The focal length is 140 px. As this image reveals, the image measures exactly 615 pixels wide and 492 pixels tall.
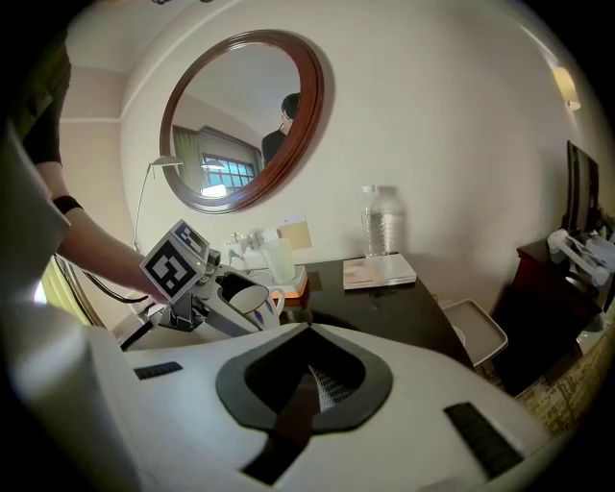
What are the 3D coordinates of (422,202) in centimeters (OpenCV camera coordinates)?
(35.0, -14.6, 37.4)

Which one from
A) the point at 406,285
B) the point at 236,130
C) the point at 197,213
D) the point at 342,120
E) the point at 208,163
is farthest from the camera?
the point at 197,213

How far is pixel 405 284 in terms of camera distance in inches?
11.62

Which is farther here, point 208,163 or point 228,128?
point 208,163

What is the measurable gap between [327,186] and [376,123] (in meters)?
0.243

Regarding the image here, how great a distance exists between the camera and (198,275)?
14.1cm

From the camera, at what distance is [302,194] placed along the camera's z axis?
44.1 centimetres

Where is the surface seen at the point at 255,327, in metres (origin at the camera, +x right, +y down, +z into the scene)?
(-0.074, 0.106, 0.175)

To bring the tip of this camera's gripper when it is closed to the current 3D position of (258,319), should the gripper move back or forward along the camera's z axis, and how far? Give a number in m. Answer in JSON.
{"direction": "forward", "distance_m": 0.086}

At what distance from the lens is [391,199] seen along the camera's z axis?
0.393 metres

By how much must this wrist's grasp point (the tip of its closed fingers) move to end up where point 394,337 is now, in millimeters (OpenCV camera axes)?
(145, 92, 89)

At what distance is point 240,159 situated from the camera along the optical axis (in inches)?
16.68

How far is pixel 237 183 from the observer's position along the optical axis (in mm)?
454

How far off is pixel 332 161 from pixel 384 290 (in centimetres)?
37.7

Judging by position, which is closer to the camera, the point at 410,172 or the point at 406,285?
the point at 406,285

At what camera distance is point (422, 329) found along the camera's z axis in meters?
0.189

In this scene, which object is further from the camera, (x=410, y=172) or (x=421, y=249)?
(x=421, y=249)

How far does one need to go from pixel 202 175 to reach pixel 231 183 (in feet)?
0.539

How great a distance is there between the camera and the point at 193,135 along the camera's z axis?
41.5cm

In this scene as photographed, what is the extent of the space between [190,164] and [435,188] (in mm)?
928

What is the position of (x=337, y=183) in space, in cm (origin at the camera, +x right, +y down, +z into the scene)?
(8.3, -19.8, 40.8)

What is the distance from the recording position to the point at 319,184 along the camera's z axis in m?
0.419

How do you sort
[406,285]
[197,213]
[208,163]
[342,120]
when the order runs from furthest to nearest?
[197,213]
[208,163]
[342,120]
[406,285]

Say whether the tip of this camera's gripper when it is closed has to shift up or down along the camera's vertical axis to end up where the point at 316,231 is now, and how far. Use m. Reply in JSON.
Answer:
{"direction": "up", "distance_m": 0.112}

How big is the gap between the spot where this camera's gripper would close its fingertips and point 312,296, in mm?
248

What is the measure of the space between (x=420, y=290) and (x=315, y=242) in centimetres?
33.7

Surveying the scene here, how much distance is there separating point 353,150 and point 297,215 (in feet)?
0.869
